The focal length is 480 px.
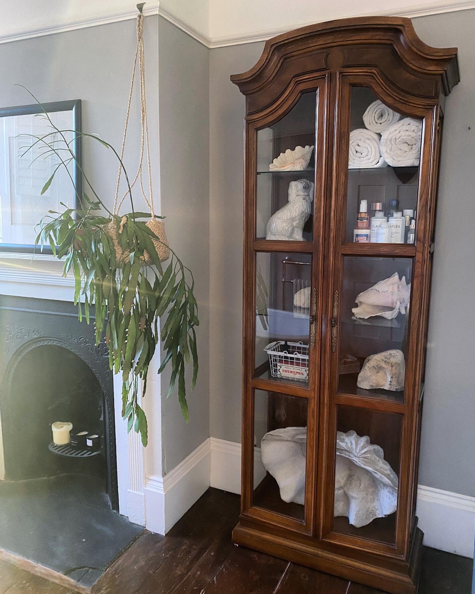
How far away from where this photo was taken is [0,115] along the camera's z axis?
2.11 m

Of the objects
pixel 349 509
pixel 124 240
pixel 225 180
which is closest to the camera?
pixel 124 240

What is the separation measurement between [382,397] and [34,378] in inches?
69.0

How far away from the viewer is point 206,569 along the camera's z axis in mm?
1873

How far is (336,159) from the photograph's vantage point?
1645mm

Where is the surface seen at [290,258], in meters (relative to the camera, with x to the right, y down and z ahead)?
(0.20, -0.15, 1.81)

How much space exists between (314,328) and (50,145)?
1.34 metres

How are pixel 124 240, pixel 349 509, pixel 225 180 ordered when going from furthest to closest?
pixel 225 180 > pixel 349 509 > pixel 124 240

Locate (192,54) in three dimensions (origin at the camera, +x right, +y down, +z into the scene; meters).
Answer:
(-0.19, -1.04, 2.05)

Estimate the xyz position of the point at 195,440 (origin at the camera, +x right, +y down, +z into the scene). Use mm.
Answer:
(-206, 697, 2309)

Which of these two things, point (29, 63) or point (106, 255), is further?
point (29, 63)

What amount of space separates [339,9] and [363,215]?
0.90 meters

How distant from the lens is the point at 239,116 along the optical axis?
2.17 metres

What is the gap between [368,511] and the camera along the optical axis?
72.8 inches

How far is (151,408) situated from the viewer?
202cm

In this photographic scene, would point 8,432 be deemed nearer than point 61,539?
No

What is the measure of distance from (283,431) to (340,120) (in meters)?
1.21

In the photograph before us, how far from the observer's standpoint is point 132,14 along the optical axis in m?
1.83

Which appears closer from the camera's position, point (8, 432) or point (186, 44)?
point (186, 44)

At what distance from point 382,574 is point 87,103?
85.6 inches

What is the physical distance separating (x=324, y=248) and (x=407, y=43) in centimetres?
69

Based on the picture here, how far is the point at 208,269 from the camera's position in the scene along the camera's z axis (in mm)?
2309

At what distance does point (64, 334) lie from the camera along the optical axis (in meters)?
2.21
